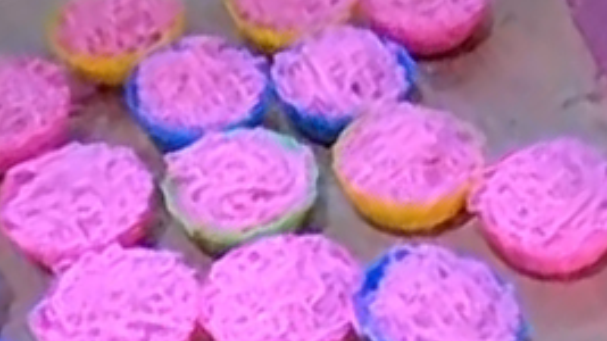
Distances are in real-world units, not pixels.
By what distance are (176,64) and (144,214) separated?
75 millimetres

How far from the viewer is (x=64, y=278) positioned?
20.32 inches

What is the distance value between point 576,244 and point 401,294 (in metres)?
0.078

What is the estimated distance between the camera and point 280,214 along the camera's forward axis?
542 millimetres

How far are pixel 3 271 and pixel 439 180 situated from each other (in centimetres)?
18.2

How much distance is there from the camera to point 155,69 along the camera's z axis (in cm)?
58.8

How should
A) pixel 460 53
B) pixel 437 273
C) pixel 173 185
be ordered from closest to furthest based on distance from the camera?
pixel 437 273 < pixel 173 185 < pixel 460 53

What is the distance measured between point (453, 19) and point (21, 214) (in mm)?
211

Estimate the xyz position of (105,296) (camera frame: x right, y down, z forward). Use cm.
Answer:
(-7.3, 4.7, 50.6)

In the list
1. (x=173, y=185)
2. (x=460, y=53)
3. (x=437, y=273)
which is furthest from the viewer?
(x=460, y=53)

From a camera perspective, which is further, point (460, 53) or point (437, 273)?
point (460, 53)

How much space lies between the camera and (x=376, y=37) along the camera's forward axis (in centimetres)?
60.4

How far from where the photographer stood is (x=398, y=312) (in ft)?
1.585

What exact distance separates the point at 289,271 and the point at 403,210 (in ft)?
0.200

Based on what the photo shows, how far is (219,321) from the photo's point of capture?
0.498 m

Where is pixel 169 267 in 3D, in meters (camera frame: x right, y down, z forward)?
(-0.050, 0.037, 0.514)

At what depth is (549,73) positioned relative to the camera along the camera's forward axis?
629 mm

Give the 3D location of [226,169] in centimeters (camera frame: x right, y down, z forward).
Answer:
(-3.1, 0.0, 54.7)

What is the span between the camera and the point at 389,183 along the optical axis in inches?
21.15

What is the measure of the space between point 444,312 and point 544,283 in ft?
0.244

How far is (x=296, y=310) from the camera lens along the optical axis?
19.47 inches

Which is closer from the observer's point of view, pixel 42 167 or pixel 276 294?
pixel 276 294

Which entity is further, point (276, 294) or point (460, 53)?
point (460, 53)
